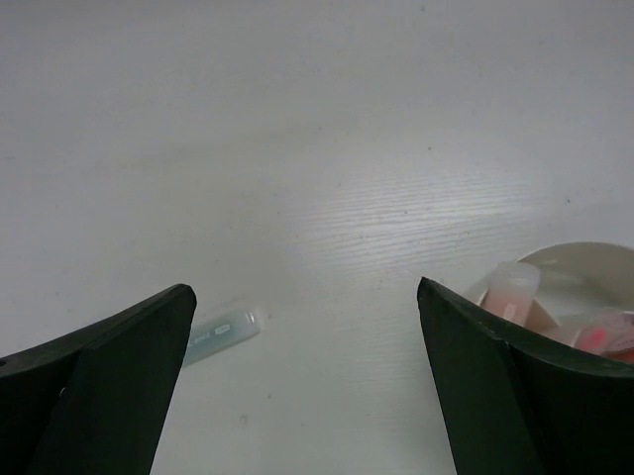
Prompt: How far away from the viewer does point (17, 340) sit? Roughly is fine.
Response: Roughly 34cm

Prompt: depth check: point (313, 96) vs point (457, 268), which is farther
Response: Point (313, 96)

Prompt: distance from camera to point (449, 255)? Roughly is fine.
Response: Roughly 33cm

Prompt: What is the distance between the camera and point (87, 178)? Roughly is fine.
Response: Roughly 38cm

